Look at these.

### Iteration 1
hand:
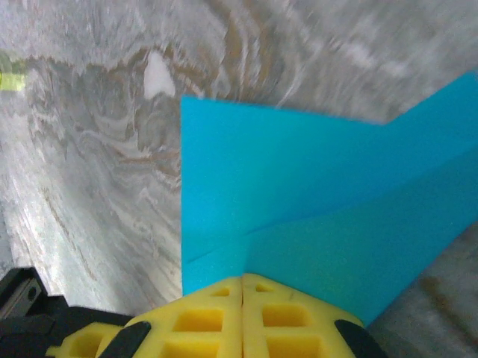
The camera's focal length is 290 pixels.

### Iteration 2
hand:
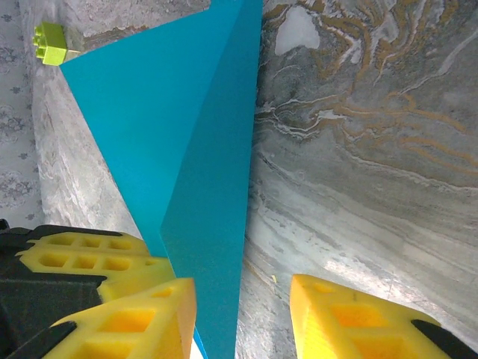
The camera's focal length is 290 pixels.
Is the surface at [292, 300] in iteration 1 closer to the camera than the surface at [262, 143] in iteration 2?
yes

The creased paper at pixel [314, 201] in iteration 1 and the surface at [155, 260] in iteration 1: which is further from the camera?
surface at [155, 260] in iteration 1

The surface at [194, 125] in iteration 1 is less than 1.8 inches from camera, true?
no

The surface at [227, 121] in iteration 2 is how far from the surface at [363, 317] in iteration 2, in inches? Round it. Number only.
3

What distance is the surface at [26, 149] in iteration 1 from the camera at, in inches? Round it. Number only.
11

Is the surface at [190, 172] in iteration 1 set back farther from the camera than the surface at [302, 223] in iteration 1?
yes

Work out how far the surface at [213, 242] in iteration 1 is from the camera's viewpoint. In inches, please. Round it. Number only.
4

